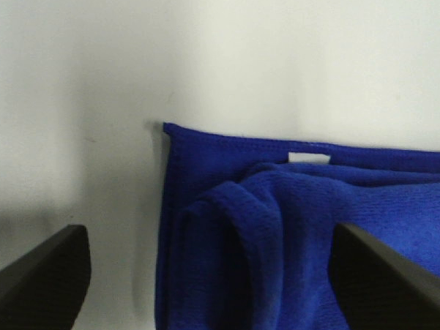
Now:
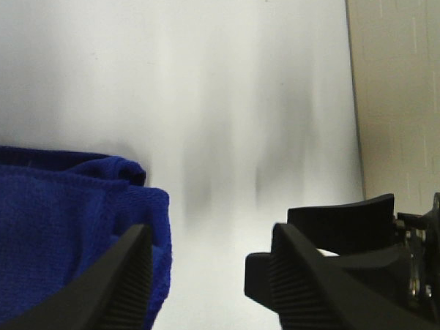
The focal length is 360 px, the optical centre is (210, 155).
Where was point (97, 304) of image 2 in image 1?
on the gripper
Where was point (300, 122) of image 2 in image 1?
out of view
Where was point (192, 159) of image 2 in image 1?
out of view
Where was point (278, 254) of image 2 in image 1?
on the gripper
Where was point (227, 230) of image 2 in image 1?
out of view
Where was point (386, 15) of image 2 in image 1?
out of view
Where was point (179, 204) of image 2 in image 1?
out of view
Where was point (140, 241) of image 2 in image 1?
on the gripper
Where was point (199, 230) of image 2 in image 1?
out of view
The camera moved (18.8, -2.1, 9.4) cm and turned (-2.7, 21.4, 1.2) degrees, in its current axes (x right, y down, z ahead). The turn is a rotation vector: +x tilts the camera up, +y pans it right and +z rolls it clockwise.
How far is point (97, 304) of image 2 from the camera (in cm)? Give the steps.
Same point in image 1: it moves with the camera, so can't triangulate
Estimated depth ≈ 7.3 cm
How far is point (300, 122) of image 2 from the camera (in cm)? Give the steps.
Same point in image 1: out of view, so can't triangulate
Estimated depth ≈ 34.4 cm
